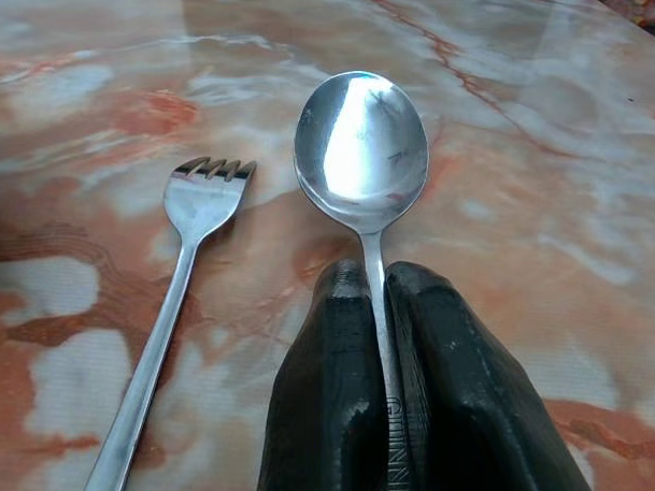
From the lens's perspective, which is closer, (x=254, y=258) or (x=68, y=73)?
(x=254, y=258)

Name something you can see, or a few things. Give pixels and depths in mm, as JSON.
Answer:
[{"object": "spoon", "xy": [362, 154], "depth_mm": 131}]

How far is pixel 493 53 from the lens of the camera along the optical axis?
288 mm

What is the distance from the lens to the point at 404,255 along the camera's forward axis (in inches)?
5.22

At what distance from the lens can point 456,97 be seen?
23.0 centimetres

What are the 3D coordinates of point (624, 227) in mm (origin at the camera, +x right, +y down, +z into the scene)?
(107, -7, 156)

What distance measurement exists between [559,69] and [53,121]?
0.285 metres

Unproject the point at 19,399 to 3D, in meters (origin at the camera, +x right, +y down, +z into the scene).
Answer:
(-0.068, 0.034, 0.096)

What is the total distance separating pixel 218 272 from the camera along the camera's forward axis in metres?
0.125

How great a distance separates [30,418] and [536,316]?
0.414 feet

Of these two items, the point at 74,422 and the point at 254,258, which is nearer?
the point at 74,422

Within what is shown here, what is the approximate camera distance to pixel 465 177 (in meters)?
0.170

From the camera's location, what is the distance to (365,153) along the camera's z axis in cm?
13.1

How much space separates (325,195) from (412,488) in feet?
0.270

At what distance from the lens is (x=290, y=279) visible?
0.408 ft

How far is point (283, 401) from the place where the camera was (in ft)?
0.236

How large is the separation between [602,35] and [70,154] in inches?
15.12

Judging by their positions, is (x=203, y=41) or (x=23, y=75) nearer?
(x=23, y=75)
